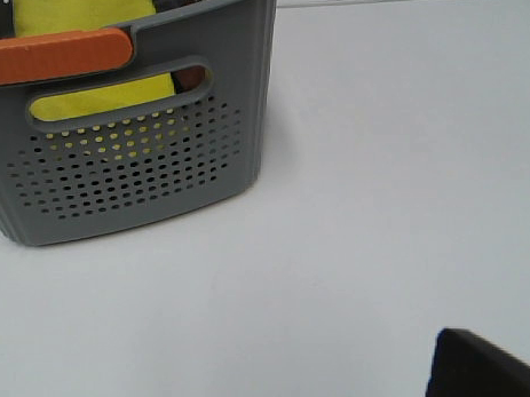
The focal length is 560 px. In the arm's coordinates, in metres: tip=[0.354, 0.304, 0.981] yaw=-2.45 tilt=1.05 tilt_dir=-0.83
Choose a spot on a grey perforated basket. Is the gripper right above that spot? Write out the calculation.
Grey perforated basket: at (129, 164)
Where the gripper would land: below the picture
Offset right in the picture ~ -0.068 m
Offset up in the picture ~ 0.238 m
Picture right, in the arm's axes = (cos(yaw), sin(yaw)) = (cos(-2.45), sin(-2.45)) = (-0.770, -0.638)
Picture up, in the arm's axes = (-sin(yaw), cos(yaw)) = (0.638, -0.770)
Move = offset right * picture right + offset up * picture up = -0.068 * (-0.770, -0.638) + 0.238 * (0.638, -0.770) = (0.204, -0.140) m
Goal = tip + move = (0.354, 0.304) + (0.204, -0.140) = (0.558, 0.164) m
Distance to move = sqrt(0.204**2 + (-0.140)**2) = 0.247 m
Lined up (within 0.02 m)? 0.247 >= 0.02, so no
